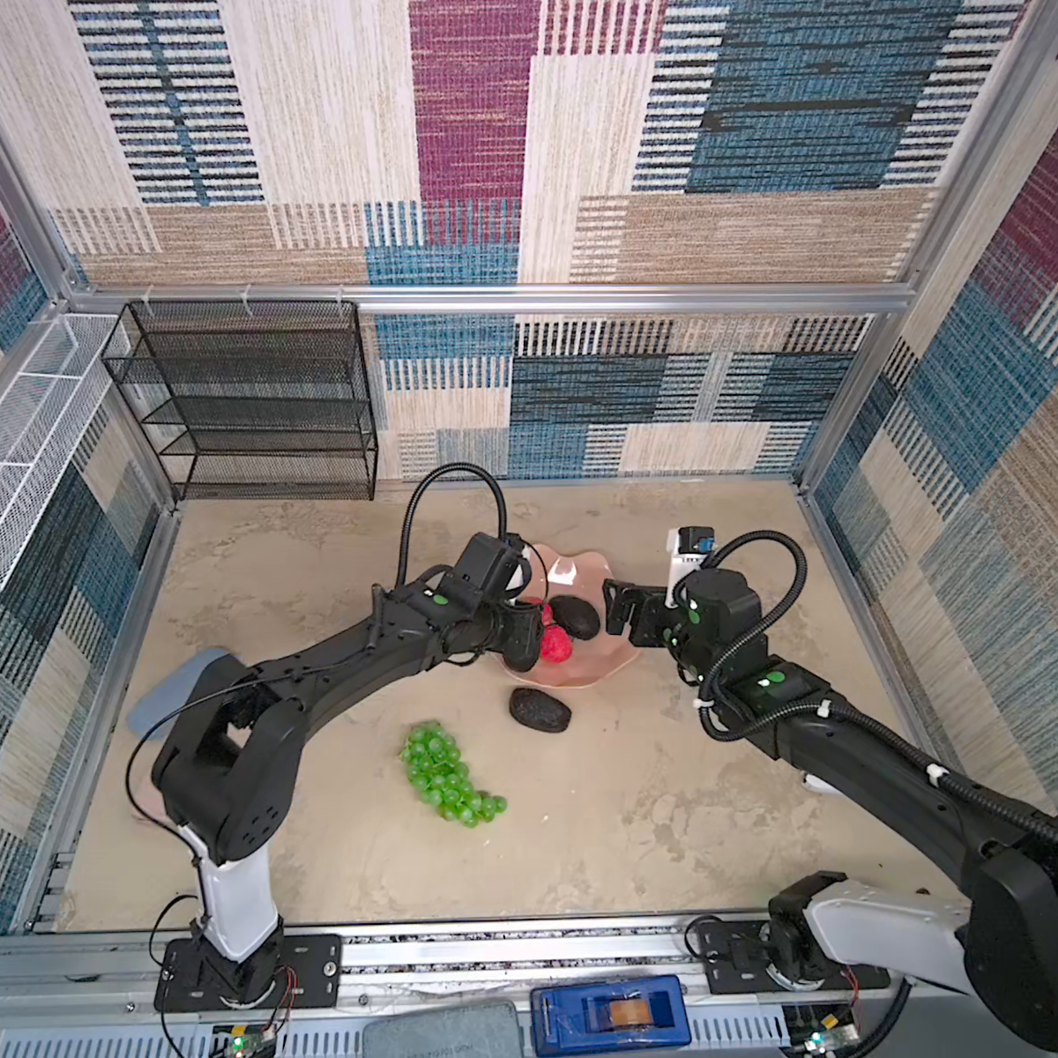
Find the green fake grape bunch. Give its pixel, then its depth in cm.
(435, 768), 87.0 cm
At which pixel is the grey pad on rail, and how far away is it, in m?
(473, 1029), 0.687 m
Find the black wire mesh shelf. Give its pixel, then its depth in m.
(224, 396), 1.117 m
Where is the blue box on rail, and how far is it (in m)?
(630, 1013), 0.670 m
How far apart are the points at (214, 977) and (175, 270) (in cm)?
88.5
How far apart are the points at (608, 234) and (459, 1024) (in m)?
0.97
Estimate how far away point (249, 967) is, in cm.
65.0
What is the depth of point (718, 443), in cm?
121.9
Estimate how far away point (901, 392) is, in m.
1.01
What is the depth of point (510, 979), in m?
0.75
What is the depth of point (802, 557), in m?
0.65
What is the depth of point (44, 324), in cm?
89.9
